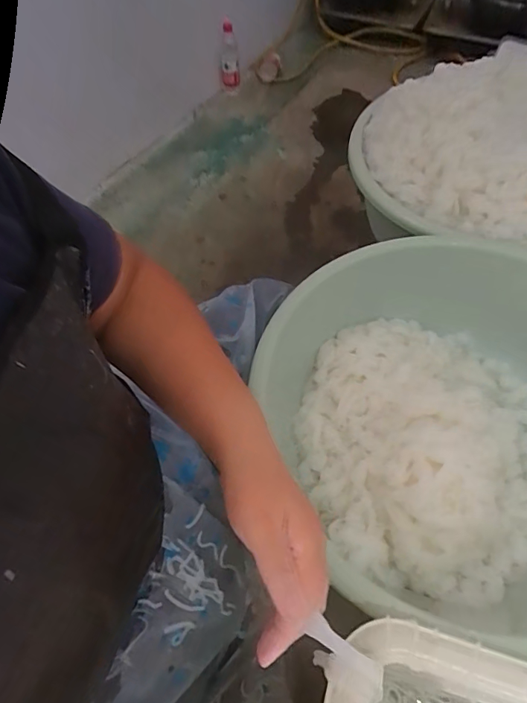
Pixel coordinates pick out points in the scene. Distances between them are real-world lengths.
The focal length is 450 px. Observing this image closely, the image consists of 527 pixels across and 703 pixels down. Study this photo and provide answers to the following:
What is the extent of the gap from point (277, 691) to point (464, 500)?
0.30 metres

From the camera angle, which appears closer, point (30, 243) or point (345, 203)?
point (30, 243)

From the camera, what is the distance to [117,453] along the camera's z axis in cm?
27.5

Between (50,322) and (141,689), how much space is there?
0.30m

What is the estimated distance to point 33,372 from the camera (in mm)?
227

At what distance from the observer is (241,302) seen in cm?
58.2

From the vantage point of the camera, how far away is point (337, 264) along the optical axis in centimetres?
57.5

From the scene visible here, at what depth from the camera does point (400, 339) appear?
0.66m

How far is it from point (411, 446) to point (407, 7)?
2.09 meters

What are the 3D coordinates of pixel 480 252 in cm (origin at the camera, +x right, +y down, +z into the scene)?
(28.2, -12.9, 58.1)

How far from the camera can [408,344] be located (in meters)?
0.66

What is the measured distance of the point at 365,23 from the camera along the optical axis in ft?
5.59

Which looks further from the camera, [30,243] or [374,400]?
[374,400]

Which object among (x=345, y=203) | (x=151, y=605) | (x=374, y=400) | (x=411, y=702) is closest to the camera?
(x=151, y=605)

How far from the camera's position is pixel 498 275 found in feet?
1.90

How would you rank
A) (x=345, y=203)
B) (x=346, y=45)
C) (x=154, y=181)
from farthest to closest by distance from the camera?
(x=346, y=45) → (x=154, y=181) → (x=345, y=203)

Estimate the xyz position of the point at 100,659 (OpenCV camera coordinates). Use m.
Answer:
(-0.098, 0.184, 0.267)

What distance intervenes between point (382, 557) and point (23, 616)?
406 millimetres

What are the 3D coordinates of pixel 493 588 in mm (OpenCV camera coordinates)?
(261, 270, 509)

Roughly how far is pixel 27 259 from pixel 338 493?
0.43 metres

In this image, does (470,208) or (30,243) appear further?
(470,208)

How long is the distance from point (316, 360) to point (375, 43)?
1.57 metres

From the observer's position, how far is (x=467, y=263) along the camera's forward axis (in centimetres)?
58.4
